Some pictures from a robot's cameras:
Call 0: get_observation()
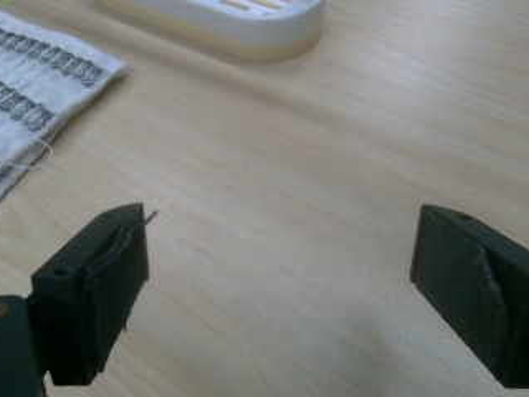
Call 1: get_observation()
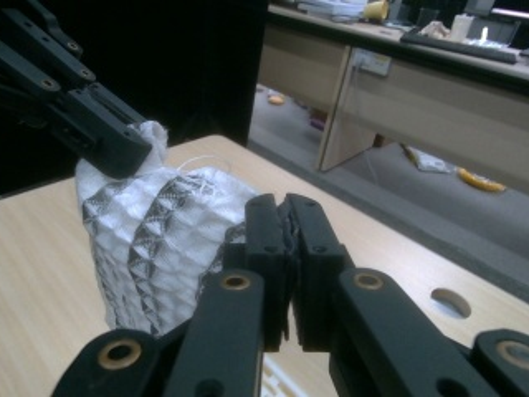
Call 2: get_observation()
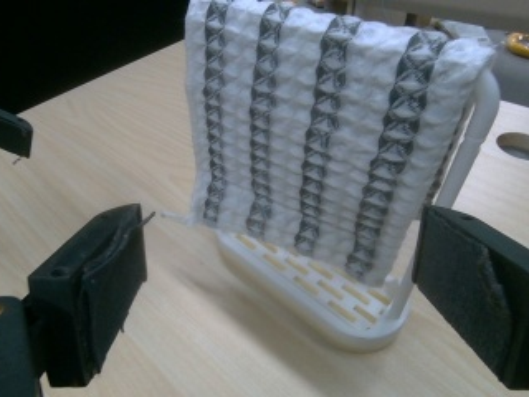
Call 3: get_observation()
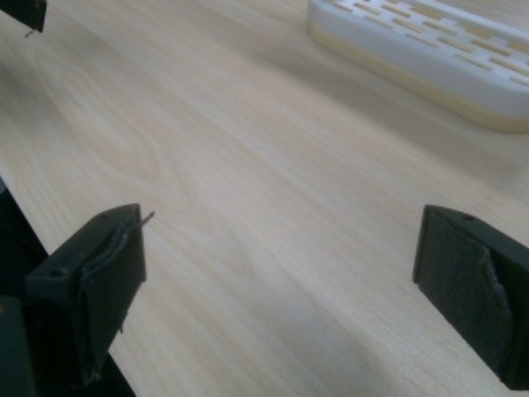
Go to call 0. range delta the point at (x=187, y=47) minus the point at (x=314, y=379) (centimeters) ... 9.3
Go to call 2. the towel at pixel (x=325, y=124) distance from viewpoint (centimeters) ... 16.4
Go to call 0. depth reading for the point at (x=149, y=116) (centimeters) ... 17.7
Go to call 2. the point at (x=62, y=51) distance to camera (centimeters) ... 98.8
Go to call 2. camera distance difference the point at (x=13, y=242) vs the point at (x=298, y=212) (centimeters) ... 10.2
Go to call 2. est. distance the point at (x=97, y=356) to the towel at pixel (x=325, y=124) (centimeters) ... 13.1
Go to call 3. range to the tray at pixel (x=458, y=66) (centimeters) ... 18.2
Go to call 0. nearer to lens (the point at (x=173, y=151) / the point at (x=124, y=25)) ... point at (x=173, y=151)
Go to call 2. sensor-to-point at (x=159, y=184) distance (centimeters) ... 37.1
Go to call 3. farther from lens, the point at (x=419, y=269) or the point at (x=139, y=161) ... point at (x=139, y=161)
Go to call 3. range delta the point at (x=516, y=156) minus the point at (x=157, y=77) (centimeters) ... -5.5
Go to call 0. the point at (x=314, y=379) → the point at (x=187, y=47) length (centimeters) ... 18.3
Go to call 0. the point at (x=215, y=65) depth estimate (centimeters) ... 19.7
